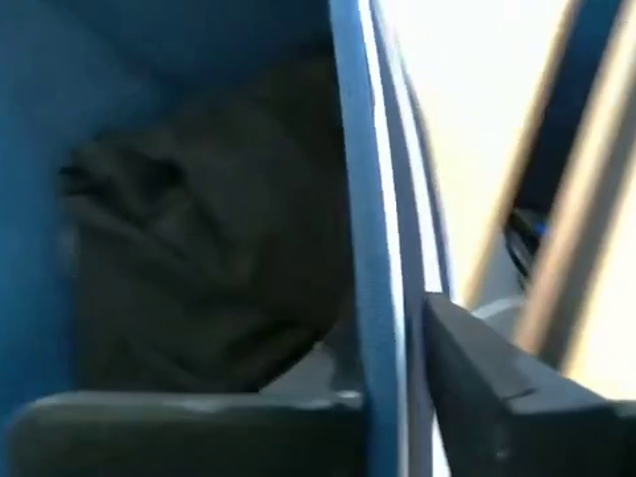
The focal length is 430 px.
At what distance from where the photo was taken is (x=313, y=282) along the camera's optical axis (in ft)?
1.110

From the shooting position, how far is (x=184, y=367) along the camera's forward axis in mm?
348

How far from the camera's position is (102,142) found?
0.380m

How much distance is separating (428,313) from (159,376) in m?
0.314

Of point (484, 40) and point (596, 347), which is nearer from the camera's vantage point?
point (596, 347)

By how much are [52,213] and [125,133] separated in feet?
0.294

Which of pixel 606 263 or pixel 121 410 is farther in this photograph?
pixel 606 263

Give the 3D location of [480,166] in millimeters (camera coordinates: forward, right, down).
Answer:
(311, 121, -54)

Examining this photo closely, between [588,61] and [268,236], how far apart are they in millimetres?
277

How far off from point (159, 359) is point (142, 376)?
0.021 meters

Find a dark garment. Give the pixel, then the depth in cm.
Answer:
(196,252), 35.3 cm

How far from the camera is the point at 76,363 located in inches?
15.13

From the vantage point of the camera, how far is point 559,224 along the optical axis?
0.909 feet

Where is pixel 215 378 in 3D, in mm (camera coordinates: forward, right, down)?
(339, -79, 108)

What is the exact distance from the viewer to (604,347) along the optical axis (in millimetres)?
254

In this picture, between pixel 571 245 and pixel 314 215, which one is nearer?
pixel 571 245

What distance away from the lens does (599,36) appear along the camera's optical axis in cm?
30.0

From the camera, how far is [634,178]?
0.270 metres
